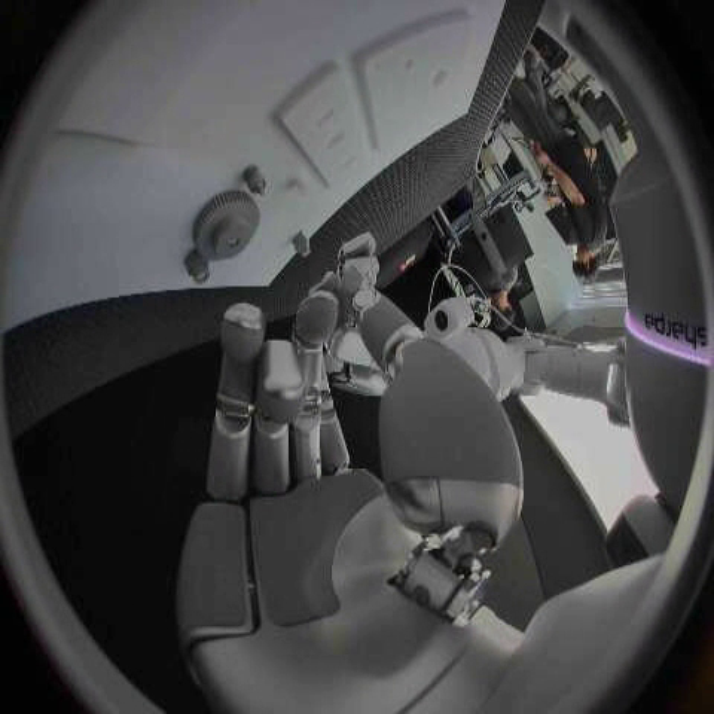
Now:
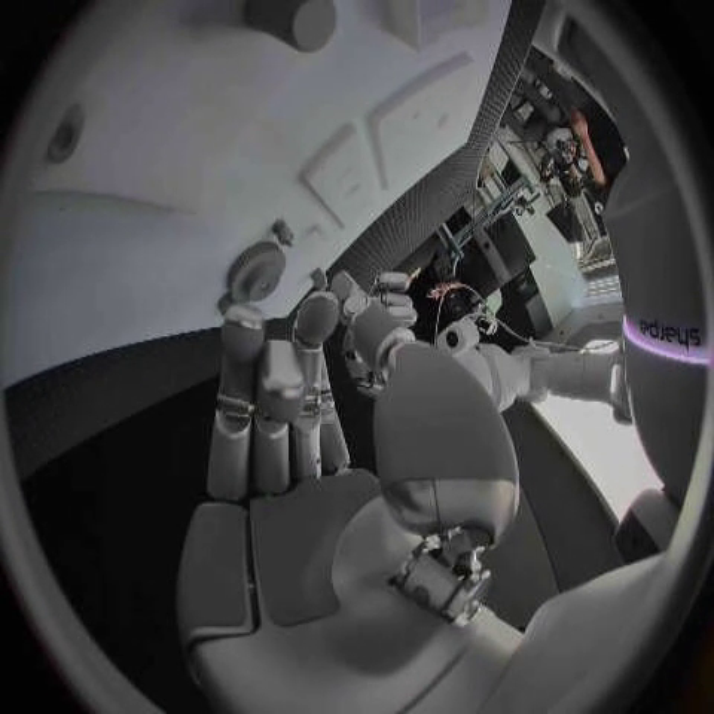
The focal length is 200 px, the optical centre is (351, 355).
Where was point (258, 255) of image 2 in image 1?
[226, 205]
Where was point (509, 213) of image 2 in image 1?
[508, 206]
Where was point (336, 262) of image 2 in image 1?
[322, 228]
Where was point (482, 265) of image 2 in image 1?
[479, 256]
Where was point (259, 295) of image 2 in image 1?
[228, 251]
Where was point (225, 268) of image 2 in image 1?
[189, 218]
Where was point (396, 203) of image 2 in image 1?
[388, 169]
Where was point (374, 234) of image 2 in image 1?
[364, 202]
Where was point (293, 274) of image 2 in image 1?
[270, 234]
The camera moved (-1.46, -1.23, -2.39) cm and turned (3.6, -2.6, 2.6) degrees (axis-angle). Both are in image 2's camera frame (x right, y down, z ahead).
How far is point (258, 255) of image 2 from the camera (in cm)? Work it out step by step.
Same point in image 1: (226, 205)
Lens distortion: too large to triangulate
Estimated depth ≈ 15.0 cm
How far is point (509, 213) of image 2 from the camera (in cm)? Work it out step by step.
Same point in image 1: (508, 206)
Lens distortion: too large to triangulate
Estimated depth ≈ 89.6 cm
